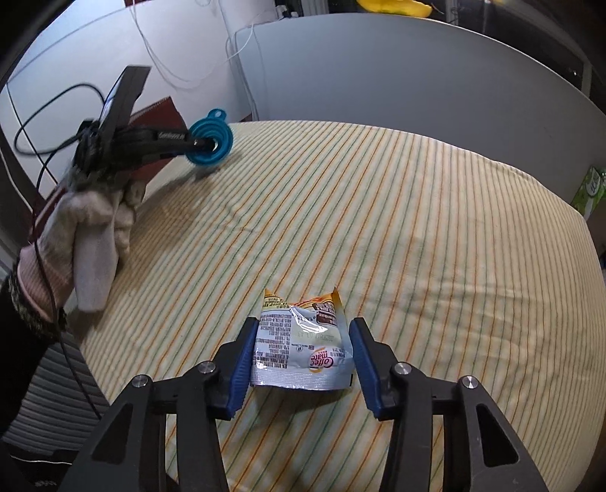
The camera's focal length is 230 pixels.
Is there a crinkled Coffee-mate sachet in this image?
yes
